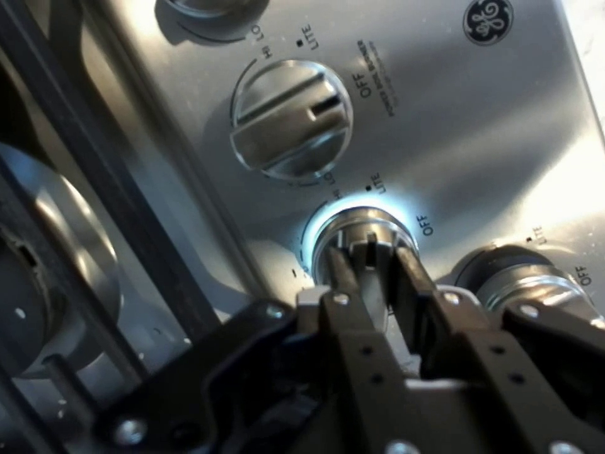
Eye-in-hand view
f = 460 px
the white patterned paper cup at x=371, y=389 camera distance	Not found
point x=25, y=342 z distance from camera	24cm
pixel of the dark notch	x=371, y=242
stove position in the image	x=475, y=158
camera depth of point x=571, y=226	19cm
